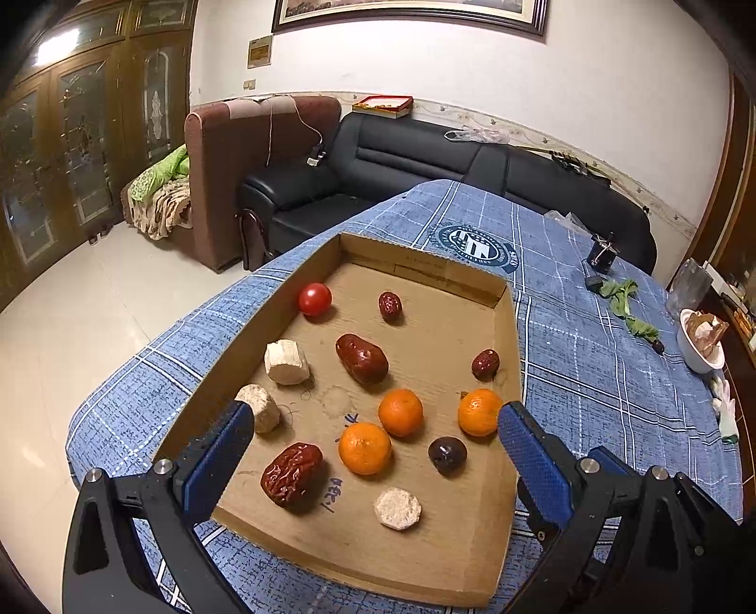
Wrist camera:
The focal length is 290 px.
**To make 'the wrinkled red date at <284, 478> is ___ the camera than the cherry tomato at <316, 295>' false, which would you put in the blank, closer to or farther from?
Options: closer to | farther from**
farther from

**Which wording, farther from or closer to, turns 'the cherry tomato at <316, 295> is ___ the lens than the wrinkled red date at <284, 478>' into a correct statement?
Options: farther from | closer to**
farther from

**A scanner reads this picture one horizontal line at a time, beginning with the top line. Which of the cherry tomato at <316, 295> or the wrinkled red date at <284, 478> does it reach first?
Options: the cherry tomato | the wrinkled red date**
the cherry tomato

